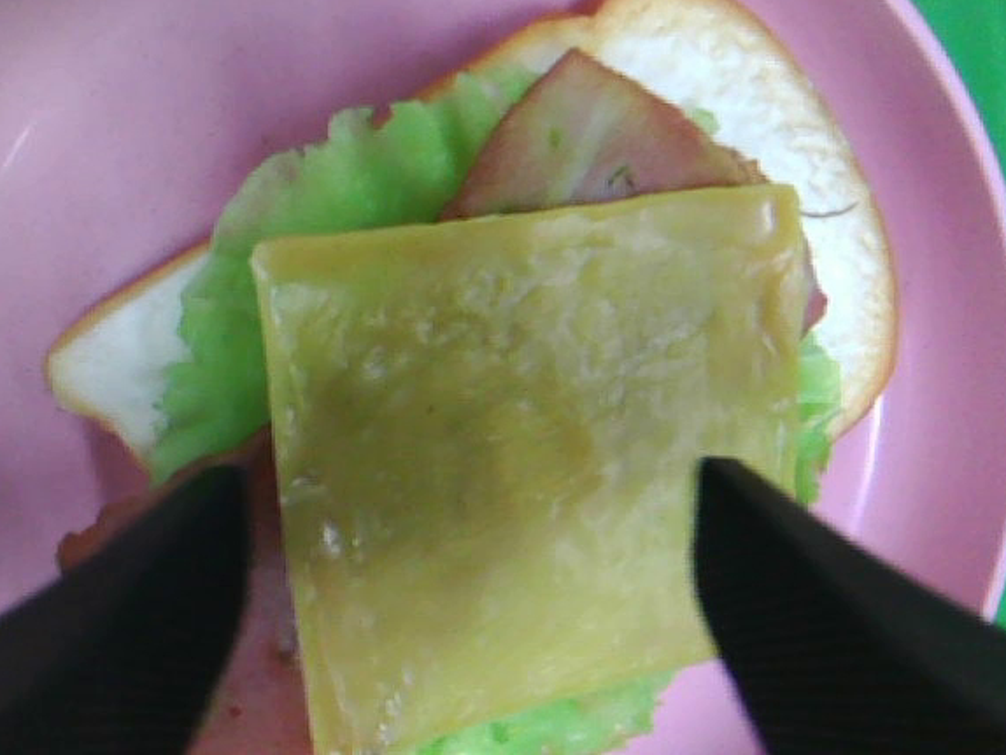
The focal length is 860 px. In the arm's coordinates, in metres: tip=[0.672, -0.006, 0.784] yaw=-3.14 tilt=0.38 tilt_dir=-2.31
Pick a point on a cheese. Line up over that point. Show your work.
Cheese: pixel (524, 459)
Where the gripper would land: (452, 505)
Offset right in the picture ≈ 0.011 m
Offset up in the picture ≈ 0.006 m
Picture right, in the arm's axes = (cos(yaw), sin(yaw)) = (cos(-3.14), sin(-3.14)) = (-1.000, -0.002)
Picture up, in the arm's axes = (-sin(yaw), cos(yaw)) = (0.002, -1.000)
Move = offset right × picture right + offset up × picture up = 0.011 × (-1.000, -0.002) + 0.006 × (0.002, -1.000) = (-0.011, -0.006) m
New position = tip + move = (0.672, -0.006) + (-0.011, -0.006) = (0.661, -0.012) m
Distance to move = √((-0.011)² + (-0.006)²) = 0.013 m
Already lined up (within 0.02 m)? 0.013 < 0.02, so yes
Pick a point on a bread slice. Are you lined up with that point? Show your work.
Bread slice: pixel (700, 56)
Where the gripper would land: (452, 505)
Offset right in the picture ≈ 0.047 m
Offset up in the picture ≈ 0.071 m
Picture right, in the arm's axes = (cos(yaw), sin(yaw)) = (cos(-3.14), sin(-3.14)) = (-1.000, -0.002)
Picture up, in the arm's axes = (-sin(yaw), cos(yaw)) = (0.002, -1.000)
Move = offset right × picture right + offset up × picture up = 0.047 × (-1.000, -0.002) + 0.071 × (0.002, -1.000) = (-0.047, -0.071) m
New position = tip + move = (0.672, -0.006) + (-0.047, -0.071) = (0.625, -0.077) m
Distance to move = √((-0.047)² + (-0.071)²) = 0.085 m
Lined up (within 0.02 m)? 0.085 ≥ 0.02, so no
